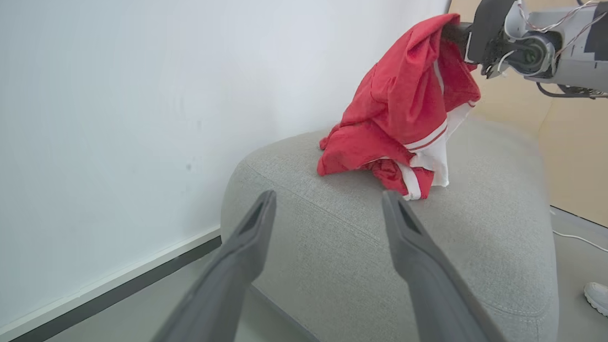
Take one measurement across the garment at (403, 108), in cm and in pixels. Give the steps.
Physical span ≈ 22.1 cm
Endpoints: (378, 178), (438, 16)
Span in pixels = √((438 - 378)² + (178 - 16)²) = 173 px
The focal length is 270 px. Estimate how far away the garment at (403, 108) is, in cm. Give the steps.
Distance from the camera = focal length × physical span / span in pixels = 270 × 22.1 / 173 = 34.5 cm
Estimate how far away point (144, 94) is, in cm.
42.3
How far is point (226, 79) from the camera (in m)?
0.531
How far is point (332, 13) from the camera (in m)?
0.684
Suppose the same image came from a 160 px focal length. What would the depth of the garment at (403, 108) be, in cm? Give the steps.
Distance from the camera = focal length × physical span / span in pixels = 160 × 22.1 / 173 = 20.4 cm
